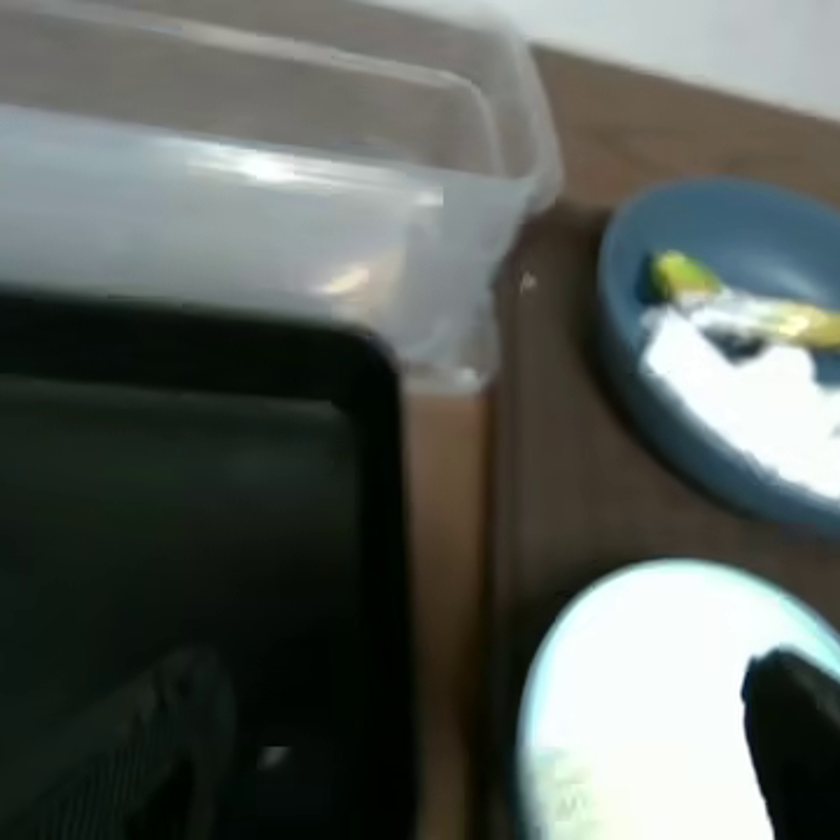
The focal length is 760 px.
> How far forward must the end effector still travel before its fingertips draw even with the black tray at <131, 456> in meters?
Roughly 0.166 m.
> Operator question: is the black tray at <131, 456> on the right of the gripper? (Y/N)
N
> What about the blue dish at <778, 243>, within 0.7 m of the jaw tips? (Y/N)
Y
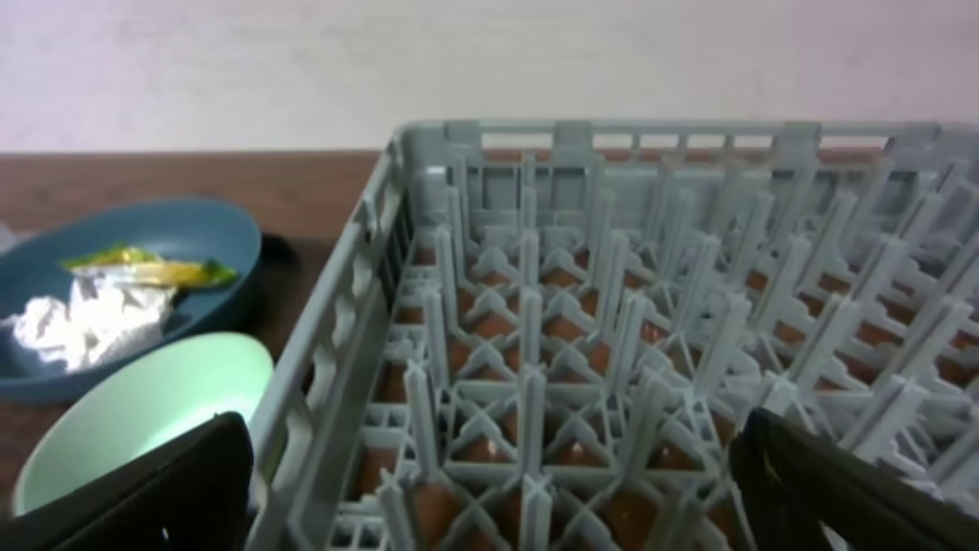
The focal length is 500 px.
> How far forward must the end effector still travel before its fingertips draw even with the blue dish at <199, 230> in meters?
Roughly 0.323 m.
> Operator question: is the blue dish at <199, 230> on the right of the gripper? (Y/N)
N
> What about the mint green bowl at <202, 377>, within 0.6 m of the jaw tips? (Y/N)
Y
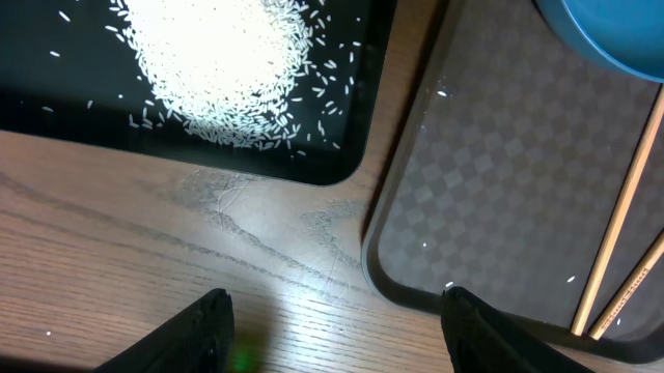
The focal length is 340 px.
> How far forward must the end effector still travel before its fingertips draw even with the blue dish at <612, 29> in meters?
Roughly 0.188 m.
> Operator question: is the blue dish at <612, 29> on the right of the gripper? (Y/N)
Y
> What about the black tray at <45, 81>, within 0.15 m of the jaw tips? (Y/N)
N
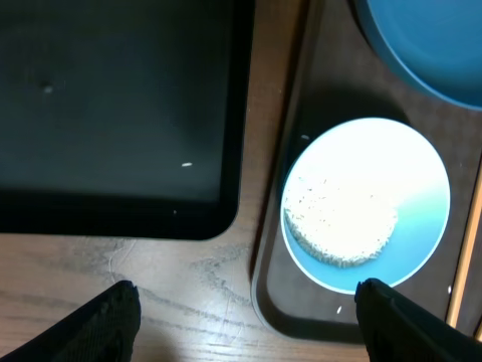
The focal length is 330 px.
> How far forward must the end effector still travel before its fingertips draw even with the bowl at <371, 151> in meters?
Roughly 0.154 m.
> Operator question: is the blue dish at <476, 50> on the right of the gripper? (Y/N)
Y
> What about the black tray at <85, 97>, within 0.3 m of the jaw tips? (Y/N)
Y
